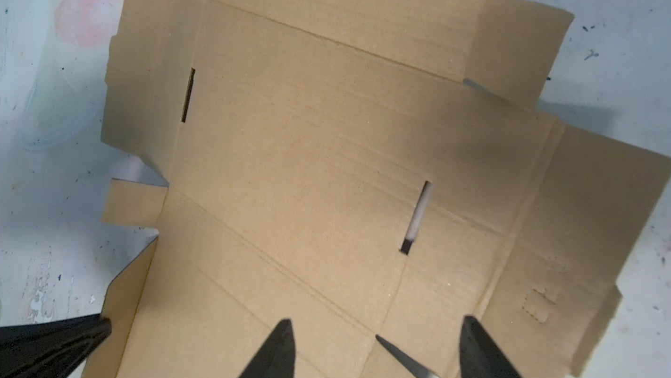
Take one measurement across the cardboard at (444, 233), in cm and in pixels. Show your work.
True size ~ 30.0 cm
Edges: (163, 176), (619, 270)
Apparent size = sqrt((619 - 163)**2 + (270 - 176)**2) = 466 px
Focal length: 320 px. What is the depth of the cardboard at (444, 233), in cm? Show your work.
Depth = focal length * true size / apparent size = 320 * 30.0 / 466 = 20.6 cm
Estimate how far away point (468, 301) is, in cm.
15.9
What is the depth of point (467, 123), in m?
0.16
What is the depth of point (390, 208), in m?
0.18
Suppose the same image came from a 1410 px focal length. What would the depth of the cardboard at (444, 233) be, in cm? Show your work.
Depth = focal length * true size / apparent size = 1410 * 30.0 / 466 = 90.8 cm
